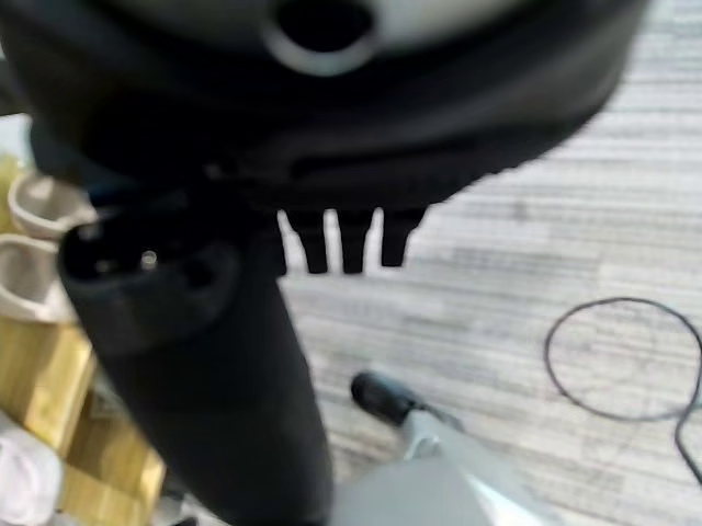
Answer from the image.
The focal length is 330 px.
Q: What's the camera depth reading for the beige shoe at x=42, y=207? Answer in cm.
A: Looks like 40cm.
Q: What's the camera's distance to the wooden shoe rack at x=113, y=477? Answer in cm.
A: I'd say 52cm.
